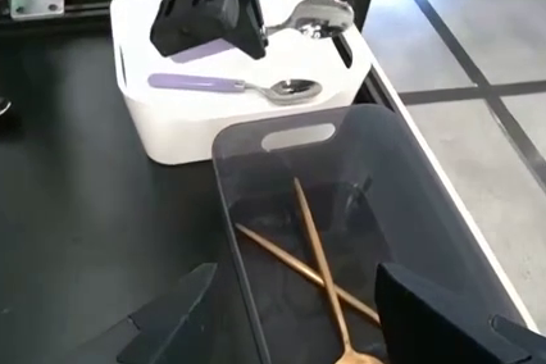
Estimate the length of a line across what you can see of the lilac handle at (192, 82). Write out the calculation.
Physical size ≈ 9.4 cm
Endpoints: (148, 79), (243, 86)
Apparent size = √((243 − 148)² + (86 − 79)²) = 95 px
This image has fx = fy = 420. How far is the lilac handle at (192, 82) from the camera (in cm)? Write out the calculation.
Depth = focal length × physical size / apparent size = 420 × 9.4 / 95 = 41.6 cm
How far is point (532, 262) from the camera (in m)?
1.285
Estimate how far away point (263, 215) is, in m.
0.340
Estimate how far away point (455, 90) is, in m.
1.730
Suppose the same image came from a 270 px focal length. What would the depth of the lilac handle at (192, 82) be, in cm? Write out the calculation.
Depth = focal length × physical size / apparent size = 270 × 9.4 / 95 = 26.7 cm
